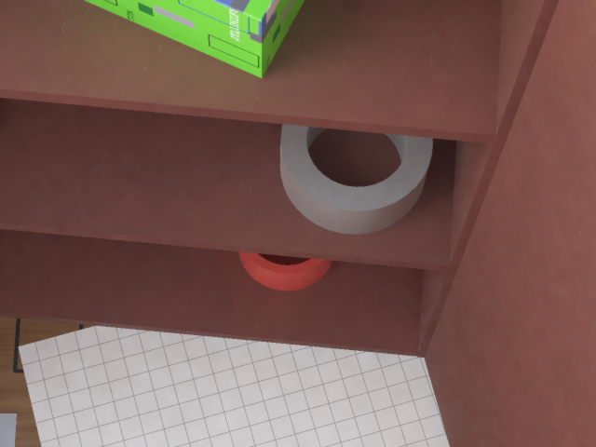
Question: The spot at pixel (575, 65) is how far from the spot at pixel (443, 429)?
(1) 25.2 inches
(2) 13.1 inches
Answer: 1

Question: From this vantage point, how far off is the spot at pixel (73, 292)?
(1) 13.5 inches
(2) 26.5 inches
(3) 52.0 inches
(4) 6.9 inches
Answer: 3

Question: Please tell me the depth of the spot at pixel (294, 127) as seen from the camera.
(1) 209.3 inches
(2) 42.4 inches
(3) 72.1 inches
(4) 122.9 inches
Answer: 2

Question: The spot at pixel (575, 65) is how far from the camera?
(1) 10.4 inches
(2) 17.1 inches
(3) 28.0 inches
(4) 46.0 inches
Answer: 3

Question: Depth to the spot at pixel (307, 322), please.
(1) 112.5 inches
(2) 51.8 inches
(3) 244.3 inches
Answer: 2

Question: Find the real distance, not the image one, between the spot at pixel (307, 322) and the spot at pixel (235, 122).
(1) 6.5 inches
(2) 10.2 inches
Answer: 2

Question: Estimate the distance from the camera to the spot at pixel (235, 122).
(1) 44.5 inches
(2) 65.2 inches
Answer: 1

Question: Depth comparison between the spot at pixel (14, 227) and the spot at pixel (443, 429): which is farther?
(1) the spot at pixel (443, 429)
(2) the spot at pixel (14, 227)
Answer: 1

